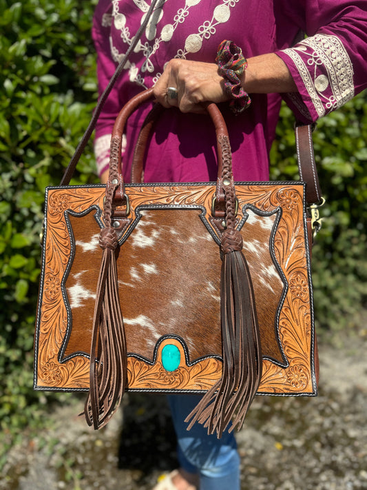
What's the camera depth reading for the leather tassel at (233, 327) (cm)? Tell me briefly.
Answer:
Estimated at 81.4 centimeters.
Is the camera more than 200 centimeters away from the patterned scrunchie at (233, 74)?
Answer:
no
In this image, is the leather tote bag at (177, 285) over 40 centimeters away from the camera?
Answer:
yes
